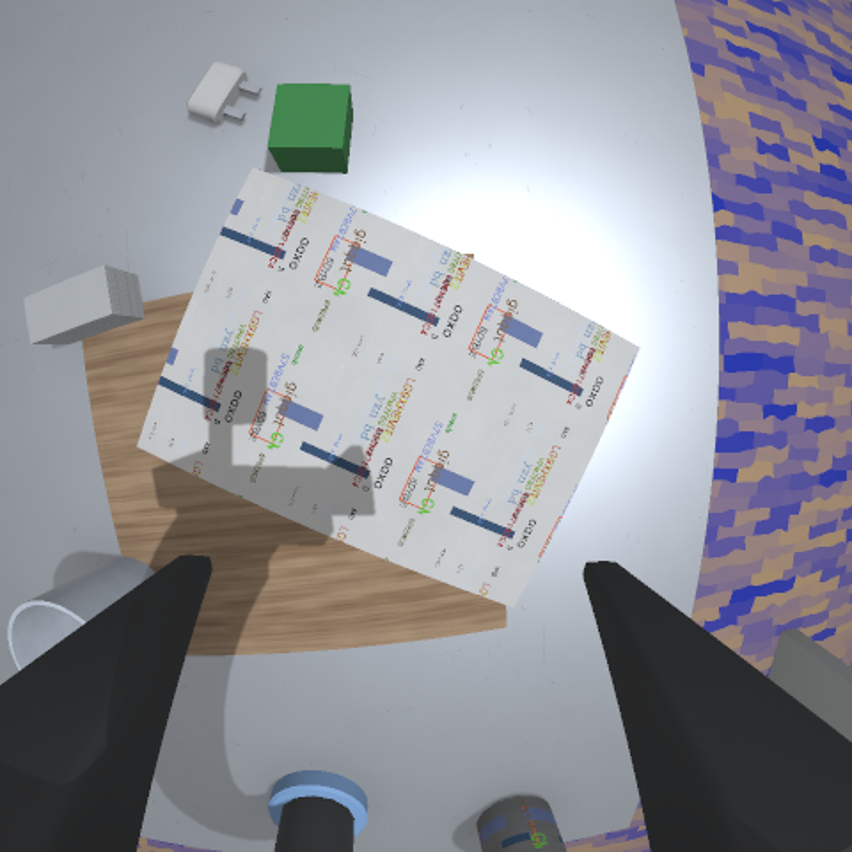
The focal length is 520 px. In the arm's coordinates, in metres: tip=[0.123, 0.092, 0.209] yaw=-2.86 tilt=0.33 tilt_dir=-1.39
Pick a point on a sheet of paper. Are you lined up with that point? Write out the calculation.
Sheet of paper: at (384, 389)
Going straight down, the gripper lands at: (386, 418)
Gap right in the picture ~ -0.002 m
Gap up in the picture ~ 0.019 m
Picture right, in the arm's axes = (cos(yaw), sin(yaw)) = (cos(-2.86), sin(-2.86)) = (-0.961, -0.278)
Picture up, in the arm's axes = (-sin(yaw), cos(yaw)) = (0.278, -0.961)
Move = gap right * picture right + gap up * picture up = -0.002 * (-0.961, -0.278) + 0.019 * (0.278, -0.961) = (0.007, -0.018) m
Target = tip + move = (0.123, 0.092) + (0.007, -0.018) = (0.130, 0.074) m
Length of the move = sqrt(0.007**2 + (-0.018)**2) = 0.019 m
Lined up (within 0.02 m)? 0.019 < 0.02, so yes
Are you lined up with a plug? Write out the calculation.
Plug: at (220, 93)
Going straight down, the gripper lands at: (386, 418)
Gap right in the picture ~ -0.118 m
Gap up in the picture ~ 0.223 m
Picture right, in the arm's axes = (cos(yaw), sin(yaw)) = (cos(-2.86), sin(-2.86)) = (-0.961, -0.278)
Picture up, in the arm's axes = (-sin(yaw), cos(yaw)) = (0.278, -0.961)
Move = gap right * picture right + gap up * picture up = -0.118 * (-0.961, -0.278) + 0.223 * (0.278, -0.961) = (0.175, -0.181) m
Target = tip + move = (0.123, 0.092) + (0.175, -0.181) = (0.298, -0.089) m
Length of the move = sqrt(0.175**2 + (-0.181)**2) = 0.252 m
Lined up (within 0.02 m)? 0.252 >= 0.02, so no
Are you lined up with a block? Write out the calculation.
Block: at (311, 128)
Going straight down, the gripper lands at: (386, 418)
Gap right in the picture ~ -0.048 m
Gap up in the picture ~ 0.178 m
Picture right, in the arm's axes = (cos(yaw), sin(yaw)) = (cos(-2.86), sin(-2.86)) = (-0.961, -0.278)
Picture up, in the arm's axes = (-sin(yaw), cos(yaw)) = (0.278, -0.961)
Move = gap right * picture right + gap up * picture up = -0.048 * (-0.961, -0.278) + 0.178 * (0.278, -0.961) = (0.096, -0.158) m
Target = tip + move = (0.123, 0.092) + (0.096, -0.158) = (0.219, -0.066) m
Length of the move = sqrt(0.096**2 + (-0.158)**2) = 0.185 m
Lined up (within 0.02 m)? 0.185 >= 0.02, so no
